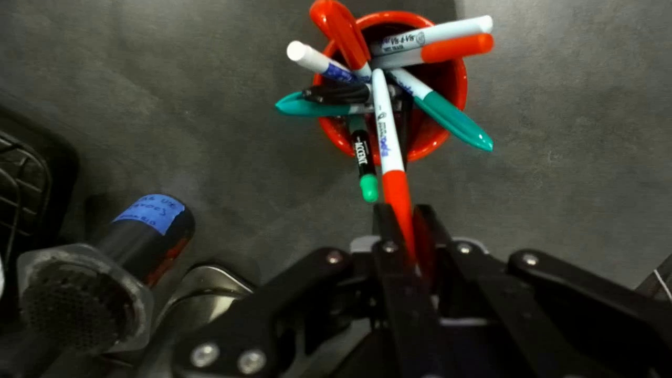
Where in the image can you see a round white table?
I don't see the round white table anywhere in the frame.
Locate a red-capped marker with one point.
(392, 160)
